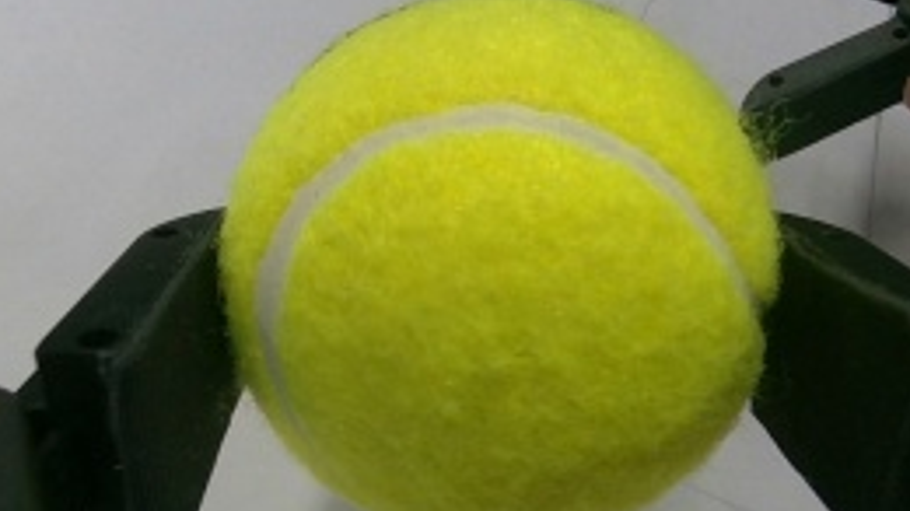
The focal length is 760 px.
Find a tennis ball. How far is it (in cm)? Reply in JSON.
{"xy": [498, 243], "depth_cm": 7.2}
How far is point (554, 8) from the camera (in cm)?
8.1
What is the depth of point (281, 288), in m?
0.079
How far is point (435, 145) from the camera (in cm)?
7.3
